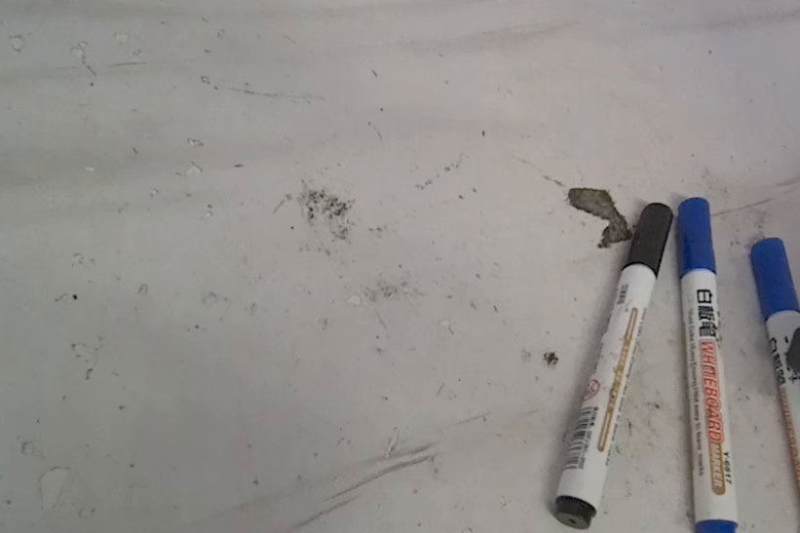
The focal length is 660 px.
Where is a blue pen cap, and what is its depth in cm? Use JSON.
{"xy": [769, 251], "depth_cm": 29.6}
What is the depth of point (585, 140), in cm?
29.4
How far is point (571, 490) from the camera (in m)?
0.220
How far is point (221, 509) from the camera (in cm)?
19.4
